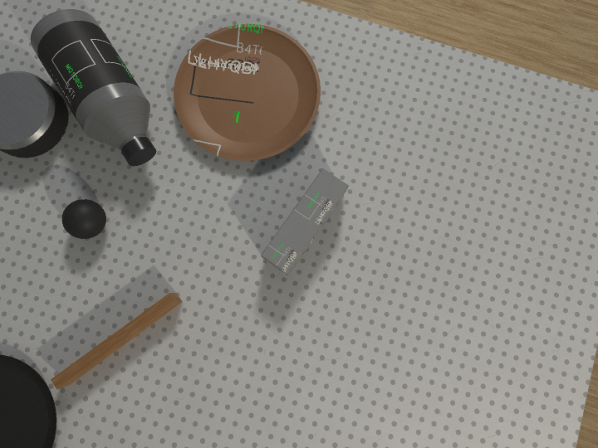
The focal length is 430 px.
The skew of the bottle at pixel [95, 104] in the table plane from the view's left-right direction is 56 degrees.
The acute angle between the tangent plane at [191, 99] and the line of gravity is 68 degrees.
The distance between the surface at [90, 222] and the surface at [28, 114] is 13.0 centimeters.
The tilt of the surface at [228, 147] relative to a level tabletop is 24 degrees.
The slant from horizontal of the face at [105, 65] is 37 degrees.
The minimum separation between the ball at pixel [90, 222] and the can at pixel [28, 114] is 7.3 centimeters.
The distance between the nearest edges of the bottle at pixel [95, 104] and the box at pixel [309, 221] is 14.8 centimeters.
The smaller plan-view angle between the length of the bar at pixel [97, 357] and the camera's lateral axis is 37 degrees.
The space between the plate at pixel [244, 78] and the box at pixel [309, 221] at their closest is 4.5 centimeters.
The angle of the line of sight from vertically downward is 10 degrees.
